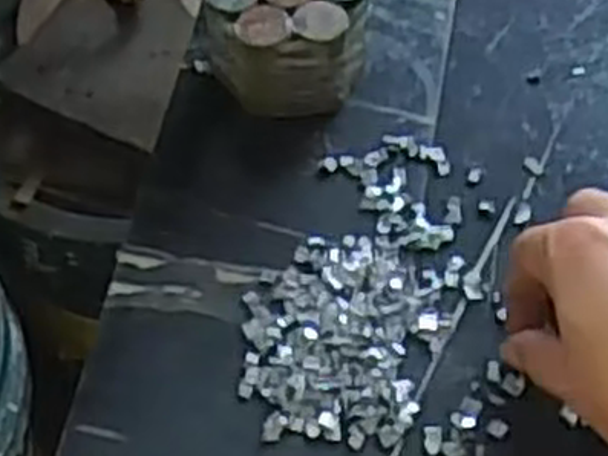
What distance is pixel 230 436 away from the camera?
0.469 metres

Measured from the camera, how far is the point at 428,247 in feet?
1.714

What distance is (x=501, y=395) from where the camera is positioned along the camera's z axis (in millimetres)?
481

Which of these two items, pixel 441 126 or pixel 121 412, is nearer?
pixel 121 412

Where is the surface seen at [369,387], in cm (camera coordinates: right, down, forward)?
(2.7, 6.6, 48.1)

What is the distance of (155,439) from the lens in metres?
0.468

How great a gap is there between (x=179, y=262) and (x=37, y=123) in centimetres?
39.9

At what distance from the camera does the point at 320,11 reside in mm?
536

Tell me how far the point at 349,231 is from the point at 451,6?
5.95 inches

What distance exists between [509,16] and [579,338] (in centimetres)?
25.0

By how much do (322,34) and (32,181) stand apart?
401 mm

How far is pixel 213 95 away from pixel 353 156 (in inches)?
3.05

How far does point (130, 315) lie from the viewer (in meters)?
0.502

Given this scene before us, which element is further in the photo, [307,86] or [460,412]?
[307,86]

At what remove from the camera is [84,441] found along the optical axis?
0.466m

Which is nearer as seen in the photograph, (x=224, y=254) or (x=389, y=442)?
(x=389, y=442)

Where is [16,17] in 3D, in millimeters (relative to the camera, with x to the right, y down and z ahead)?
(-234, -170, 972)

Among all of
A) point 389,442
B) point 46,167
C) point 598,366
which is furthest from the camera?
point 46,167

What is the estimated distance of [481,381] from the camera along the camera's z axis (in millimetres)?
484

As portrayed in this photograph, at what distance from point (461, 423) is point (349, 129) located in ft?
0.527

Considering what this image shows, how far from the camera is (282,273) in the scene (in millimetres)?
515

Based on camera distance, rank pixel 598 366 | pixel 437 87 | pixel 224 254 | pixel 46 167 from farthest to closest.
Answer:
1. pixel 46 167
2. pixel 437 87
3. pixel 224 254
4. pixel 598 366

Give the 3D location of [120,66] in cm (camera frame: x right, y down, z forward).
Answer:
(-13.8, -12.1, 89.5)
